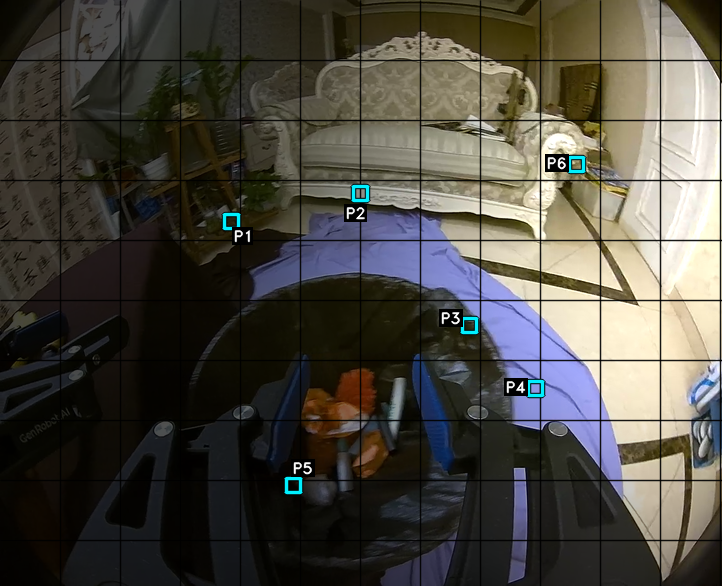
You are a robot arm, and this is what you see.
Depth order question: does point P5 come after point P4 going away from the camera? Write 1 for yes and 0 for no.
0

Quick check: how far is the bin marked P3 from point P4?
Roughly 70.2 cm

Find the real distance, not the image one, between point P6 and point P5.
Roughly 165.6 cm

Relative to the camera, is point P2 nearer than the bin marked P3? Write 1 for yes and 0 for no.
0

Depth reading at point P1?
Roughly 145.6 cm

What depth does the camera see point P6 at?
Roughly 101.0 cm

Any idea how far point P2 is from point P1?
Roughly 76.2 cm

